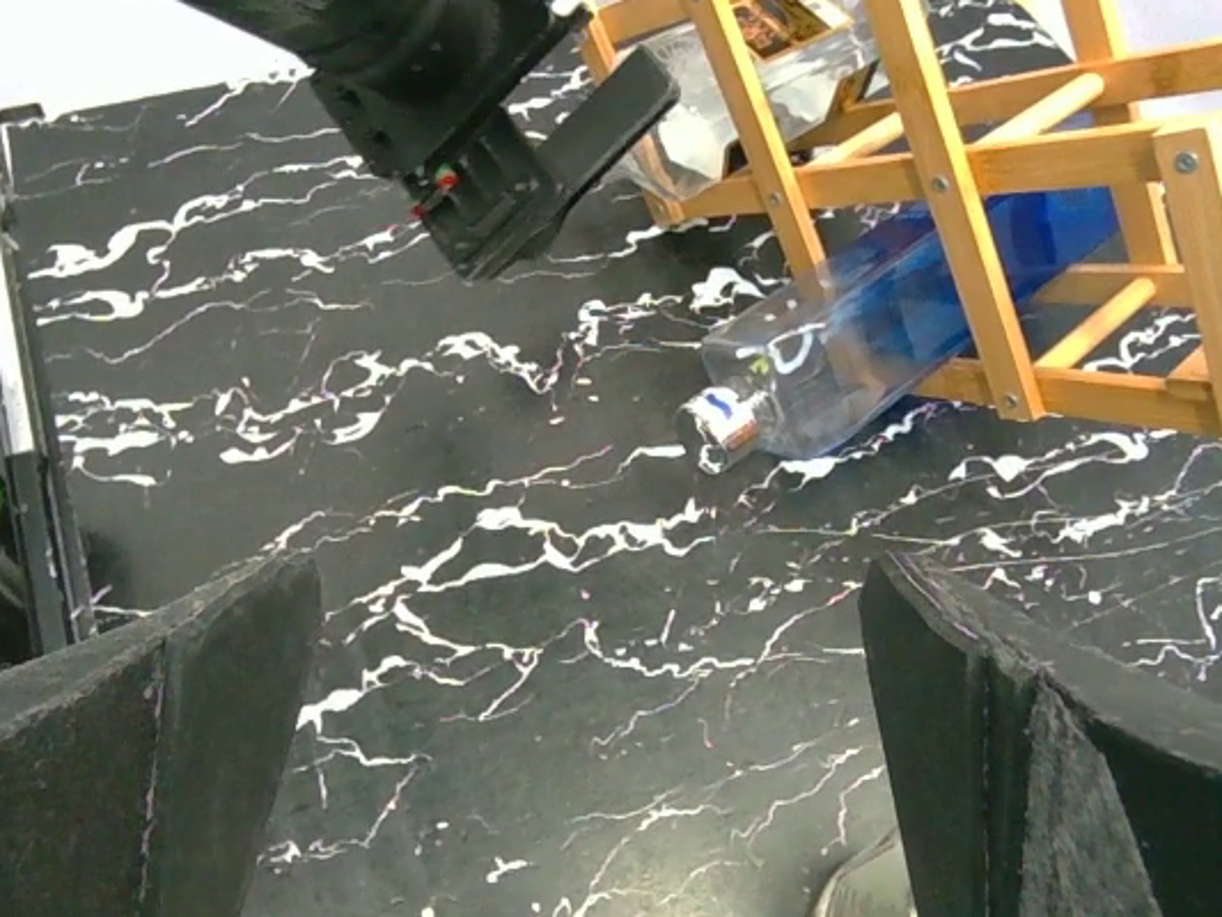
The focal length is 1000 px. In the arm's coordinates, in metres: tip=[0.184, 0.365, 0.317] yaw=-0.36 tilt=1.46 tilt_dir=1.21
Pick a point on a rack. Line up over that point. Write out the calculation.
Rack: pixel (1168, 163)
Spot straight below the gripper: (556, 911)
Offset right in the image ≈ 0.194 m
Offset up in the image ≈ 0.198 m
Image right, in the arm's axes = (cos(yaw), sin(yaw)) = (cos(-0.36), sin(-0.36)) = (0.936, -0.352)
Image up, in the arm's axes = (-sin(yaw), cos(yaw)) = (0.352, 0.936)
Move = offset right × image right + offset up × image up = 0.194 × (0.936, -0.352) + 0.198 × (0.352, 0.936) = (0.251, 0.117) m
New position = tip + move = (0.184, 0.365) + (0.251, 0.117) = (0.435, 0.482) m
Distance to move = √(0.251² + 0.117²) = 0.277 m
Lined up before moving (within 0.02 m)? 0.277 ≥ 0.02, so no
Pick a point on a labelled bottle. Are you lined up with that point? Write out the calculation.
Labelled bottle: pixel (817, 358)
Spot straight below the gripper: (556, 911)
Offset right in the image ≈ 0.105 m
Offset up in the image ≈ 0.213 m
Image right, in the arm's axes = (cos(yaw), sin(yaw)) = (cos(-0.36), sin(-0.36)) = (0.936, -0.352)
Image up, in the arm's axes = (-sin(yaw), cos(yaw)) = (0.352, 0.936)
Move = offset right × image right + offset up × image up = 0.105 × (0.936, -0.352) + 0.213 × (0.352, 0.936) = (0.173, 0.162) m
New position = tip + move = (0.184, 0.365) + (0.173, 0.162) = (0.357, 0.527) m
Distance to move = √(0.173² + 0.162²) = 0.237 m
Lined up (within 0.02 m)? 0.237 ≥ 0.02, so no
